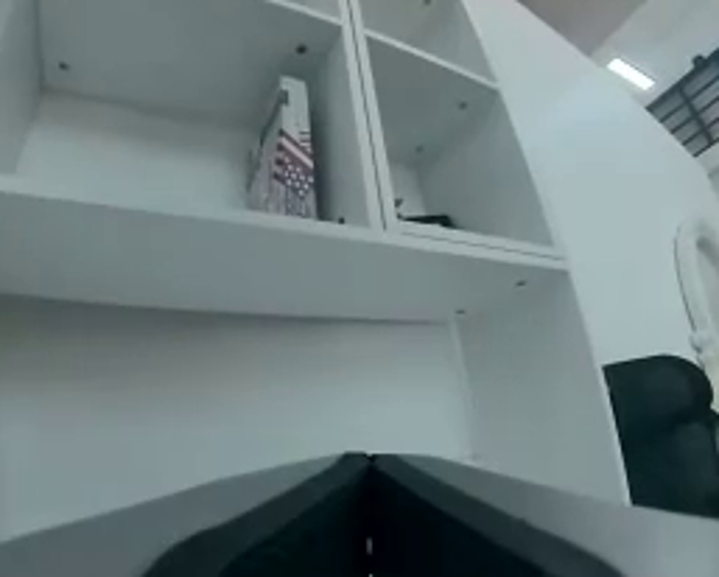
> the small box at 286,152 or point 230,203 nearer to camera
The small box at 286,152.
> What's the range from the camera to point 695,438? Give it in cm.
80.4 centimetres.
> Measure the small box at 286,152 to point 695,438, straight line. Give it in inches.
41.2 inches.
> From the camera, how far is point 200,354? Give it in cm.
53.8 centimetres.
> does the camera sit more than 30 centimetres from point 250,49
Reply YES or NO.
YES.
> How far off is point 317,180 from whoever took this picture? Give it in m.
0.502 metres.
